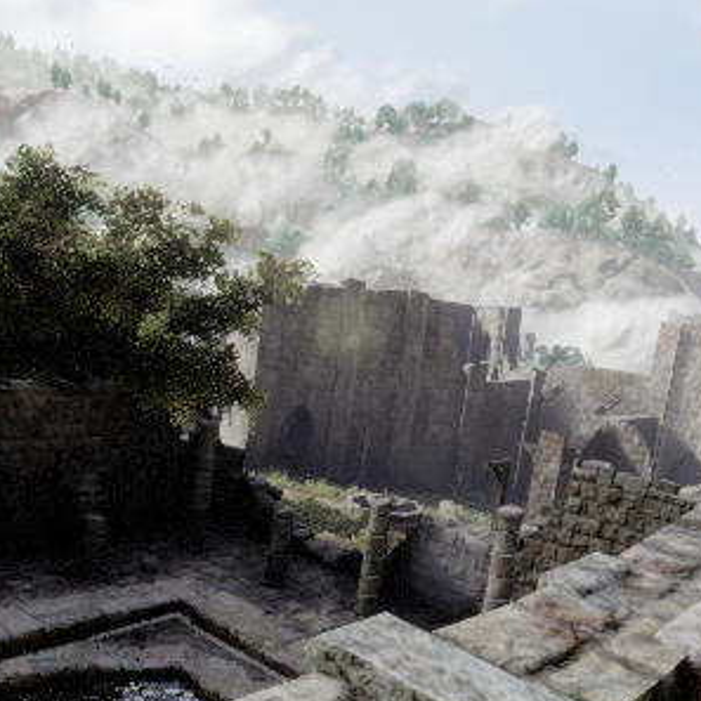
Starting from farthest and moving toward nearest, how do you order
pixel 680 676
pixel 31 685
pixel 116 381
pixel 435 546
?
pixel 116 381
pixel 435 546
pixel 31 685
pixel 680 676

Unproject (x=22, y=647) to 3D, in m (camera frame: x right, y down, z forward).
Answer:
(-6.70, 6.14, 15.34)

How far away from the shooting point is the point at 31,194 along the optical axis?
24014mm

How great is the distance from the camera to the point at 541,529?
18281mm

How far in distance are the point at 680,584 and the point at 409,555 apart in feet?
59.0

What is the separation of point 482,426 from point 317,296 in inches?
571

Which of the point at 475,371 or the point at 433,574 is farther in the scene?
the point at 475,371

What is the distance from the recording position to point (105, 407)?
22924 millimetres

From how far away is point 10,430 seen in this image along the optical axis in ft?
68.7

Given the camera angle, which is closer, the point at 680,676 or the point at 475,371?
the point at 680,676

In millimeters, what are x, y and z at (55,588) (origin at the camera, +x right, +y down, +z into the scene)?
(-7284, 5974, 18659)

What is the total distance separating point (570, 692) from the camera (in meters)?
2.03

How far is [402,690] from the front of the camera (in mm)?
1786

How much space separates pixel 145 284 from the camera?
76.3ft

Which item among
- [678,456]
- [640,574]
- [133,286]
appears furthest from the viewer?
[678,456]

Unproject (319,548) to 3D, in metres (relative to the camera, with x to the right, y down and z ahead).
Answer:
(-0.94, 6.32, 23.41)

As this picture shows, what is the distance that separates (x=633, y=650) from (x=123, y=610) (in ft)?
54.5

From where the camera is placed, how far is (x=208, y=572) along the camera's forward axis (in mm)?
21238

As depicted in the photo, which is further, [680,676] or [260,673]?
[260,673]

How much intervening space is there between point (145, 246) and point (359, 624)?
22244mm

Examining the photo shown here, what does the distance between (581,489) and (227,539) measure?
12.0 m

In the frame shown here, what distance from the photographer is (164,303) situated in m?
21.8

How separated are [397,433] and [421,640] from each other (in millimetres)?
46284
